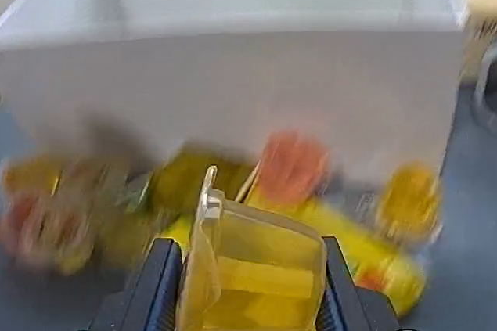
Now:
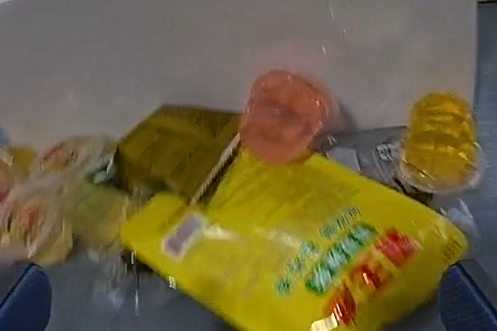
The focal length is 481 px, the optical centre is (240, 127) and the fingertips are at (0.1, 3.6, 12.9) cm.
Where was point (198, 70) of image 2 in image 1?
[216, 114]
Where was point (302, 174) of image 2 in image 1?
[302, 217]
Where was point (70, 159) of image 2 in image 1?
[99, 180]
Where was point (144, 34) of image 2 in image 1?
[180, 86]
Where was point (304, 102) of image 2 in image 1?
[309, 161]
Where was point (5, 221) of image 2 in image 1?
[35, 228]
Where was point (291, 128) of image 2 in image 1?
[298, 182]
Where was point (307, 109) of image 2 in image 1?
[311, 166]
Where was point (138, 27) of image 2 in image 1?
[176, 81]
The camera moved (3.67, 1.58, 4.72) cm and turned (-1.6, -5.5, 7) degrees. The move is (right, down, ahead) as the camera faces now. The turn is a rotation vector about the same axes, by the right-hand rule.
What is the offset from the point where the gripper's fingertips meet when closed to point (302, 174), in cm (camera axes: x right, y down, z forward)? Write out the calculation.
Match in image 1: (302, 217)
Lens distortion: small
With the camera's turn undone = (302, 217) rotated by (1.6, 5.5, -7) degrees = (359, 194)
Parallax in x = 359 - 302 = 57 px
Pixels from centre = 359 - 240 = 119 px
Depth = (focal length × move right - pixels from centre × move ahead) / parallax = (481 × 3.67 - 119 × 4.72) / 57 = (1765.27 - 561.68) / 57 = 1203.59 / 57 = 21.1 cm
Right of the camera = (x - centre x) × depth / focal length = (302 - 240) × 21.1 / 481 = 2.7 cm
Down from the camera = (y - centre y) × depth / focal length = (174 - 127) × 21.1 / 481 = 2.1 cm
Offset = (right, down, depth) - fingertips = (2.7, 2.1, 21.1) - (0.1, 3.6, 12.9) = (2.6, -1.5, 8.2) cm
Between the fingers? no
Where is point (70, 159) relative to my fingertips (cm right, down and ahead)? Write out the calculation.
Match in image 1: (99, 180)
Lens distortion: small
With the camera's turn undone = (99, 180) rotated by (1.6, 5.5, -7) degrees = (155, 179)
Parallax in x = 155 - 70 = 85 px
Pixels from centre = 155 - 240 = -85 px
Depth = (focal length × move right - pixels from centre × move ahead) / parallax = (481 × 3.67 - (-85) × 4.72) / 85 = (1765.27 - (-401.2)) / 85 = 2166.47 / 85 = 25.5 cm
Right of the camera ≈ -9.4 cm
Down from the camera ≈ 1.7 cm
Offset = (right, down, depth) - fingertips = (-9.4, 1.7, 25.5) - (0.1, 3.6, 12.9) = (-9.5, -1.9, 12.6) cm
Between the fingers? no
